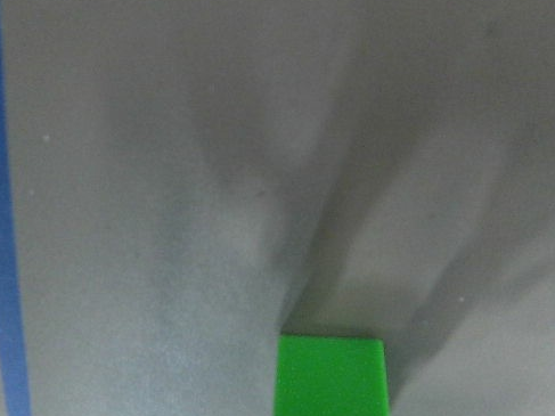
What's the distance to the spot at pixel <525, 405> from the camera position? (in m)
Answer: 0.18 meters
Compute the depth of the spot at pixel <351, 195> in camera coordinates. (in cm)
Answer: 12 centimeters
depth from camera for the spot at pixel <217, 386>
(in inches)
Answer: 8 inches
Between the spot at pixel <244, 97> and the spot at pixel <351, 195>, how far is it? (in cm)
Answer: 4 centimeters
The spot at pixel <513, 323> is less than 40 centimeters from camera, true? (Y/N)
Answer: Y
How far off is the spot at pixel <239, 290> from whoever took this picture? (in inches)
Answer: 6 inches
